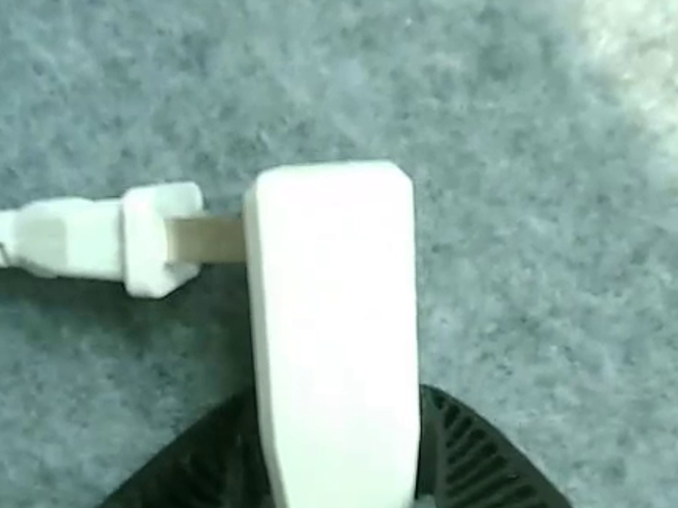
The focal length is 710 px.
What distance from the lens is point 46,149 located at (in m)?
0.154

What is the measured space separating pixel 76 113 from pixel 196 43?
30 mm

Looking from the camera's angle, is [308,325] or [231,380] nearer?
[308,325]

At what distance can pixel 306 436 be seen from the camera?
102 mm

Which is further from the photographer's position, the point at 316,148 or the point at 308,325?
the point at 316,148

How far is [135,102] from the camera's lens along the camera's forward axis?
0.499 feet

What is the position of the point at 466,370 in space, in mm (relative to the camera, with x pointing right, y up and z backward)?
(29, -26, -157)

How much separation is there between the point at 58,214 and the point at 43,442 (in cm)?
6.6

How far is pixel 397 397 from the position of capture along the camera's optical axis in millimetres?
103

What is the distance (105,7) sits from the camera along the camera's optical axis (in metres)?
0.150

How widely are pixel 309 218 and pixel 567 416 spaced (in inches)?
3.63

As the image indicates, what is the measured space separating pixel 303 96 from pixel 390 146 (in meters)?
0.021

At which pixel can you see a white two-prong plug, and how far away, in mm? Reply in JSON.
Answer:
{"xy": [55, 239], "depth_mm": 118}

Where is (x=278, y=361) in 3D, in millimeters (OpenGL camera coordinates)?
(-9, -15, -101)

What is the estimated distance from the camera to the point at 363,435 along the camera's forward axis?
104 millimetres

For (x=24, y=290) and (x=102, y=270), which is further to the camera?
(x=24, y=290)

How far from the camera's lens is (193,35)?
0.492 ft

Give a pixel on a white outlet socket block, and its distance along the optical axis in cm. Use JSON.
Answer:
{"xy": [331, 336], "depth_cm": 10.1}

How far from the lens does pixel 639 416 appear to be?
15.8 centimetres
